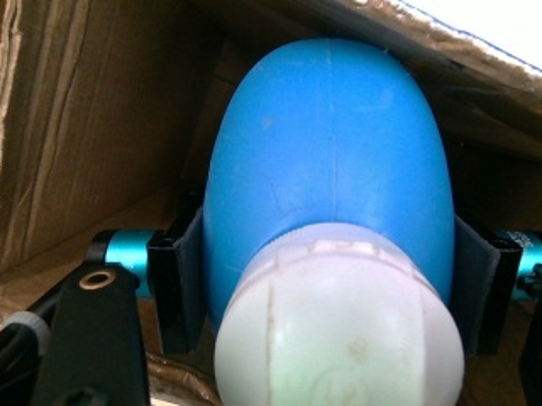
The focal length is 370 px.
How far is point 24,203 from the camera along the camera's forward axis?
9.6 cm

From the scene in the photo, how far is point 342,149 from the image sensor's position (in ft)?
0.246

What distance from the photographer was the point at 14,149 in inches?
3.35

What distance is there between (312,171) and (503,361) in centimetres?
7.8

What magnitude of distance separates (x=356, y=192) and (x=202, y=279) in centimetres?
4.2

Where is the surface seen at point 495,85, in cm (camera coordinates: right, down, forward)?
(4.5, -2.3, 7.1)

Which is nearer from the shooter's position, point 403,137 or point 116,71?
point 403,137

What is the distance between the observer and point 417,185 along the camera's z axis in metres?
0.076

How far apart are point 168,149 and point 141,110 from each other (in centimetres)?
5.2

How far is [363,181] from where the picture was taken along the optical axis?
7.3 cm

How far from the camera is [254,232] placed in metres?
0.076

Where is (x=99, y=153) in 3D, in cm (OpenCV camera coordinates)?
(-5.8, -1.7, 12.6)

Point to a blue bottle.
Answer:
[332, 170]

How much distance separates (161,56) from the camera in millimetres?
146

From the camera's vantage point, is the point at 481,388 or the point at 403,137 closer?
the point at 403,137

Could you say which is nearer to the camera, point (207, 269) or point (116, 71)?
point (207, 269)

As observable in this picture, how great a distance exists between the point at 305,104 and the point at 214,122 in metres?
0.165

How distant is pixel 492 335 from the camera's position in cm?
7.8
